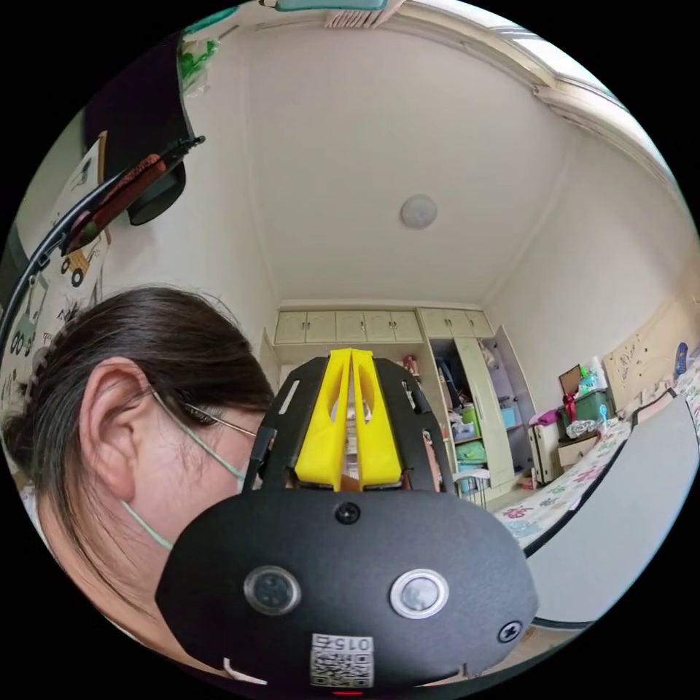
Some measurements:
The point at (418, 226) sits nine feet from the camera.
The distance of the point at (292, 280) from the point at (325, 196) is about five feet.
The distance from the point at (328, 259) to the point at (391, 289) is five feet.
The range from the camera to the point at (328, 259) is eleven feet.
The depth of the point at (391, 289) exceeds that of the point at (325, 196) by five feet.
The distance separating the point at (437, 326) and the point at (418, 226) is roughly six feet.
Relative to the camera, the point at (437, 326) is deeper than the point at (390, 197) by five feet.
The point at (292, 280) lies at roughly twelve feet from the camera.
